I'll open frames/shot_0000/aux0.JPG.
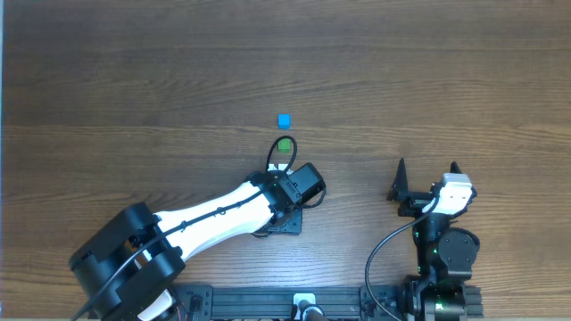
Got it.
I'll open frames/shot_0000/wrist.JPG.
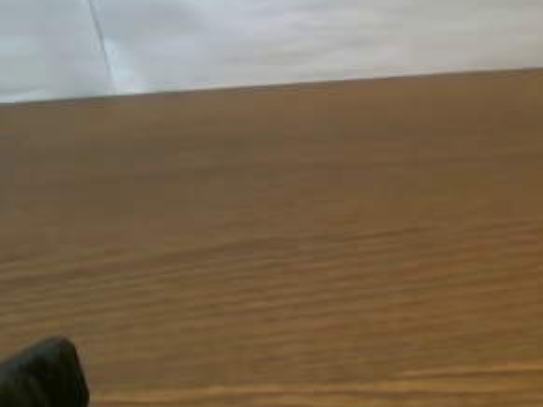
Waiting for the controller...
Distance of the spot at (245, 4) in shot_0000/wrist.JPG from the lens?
23.3in
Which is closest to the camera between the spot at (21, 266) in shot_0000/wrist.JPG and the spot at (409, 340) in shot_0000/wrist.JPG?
the spot at (409, 340) in shot_0000/wrist.JPG
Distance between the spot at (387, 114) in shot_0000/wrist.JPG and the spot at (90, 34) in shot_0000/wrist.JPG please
12.0in
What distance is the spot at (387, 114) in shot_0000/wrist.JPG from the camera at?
21.6in
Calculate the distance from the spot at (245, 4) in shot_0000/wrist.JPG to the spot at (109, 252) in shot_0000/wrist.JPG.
11.3in
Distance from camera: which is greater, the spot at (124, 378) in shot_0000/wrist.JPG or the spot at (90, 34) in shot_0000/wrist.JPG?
the spot at (90, 34) in shot_0000/wrist.JPG
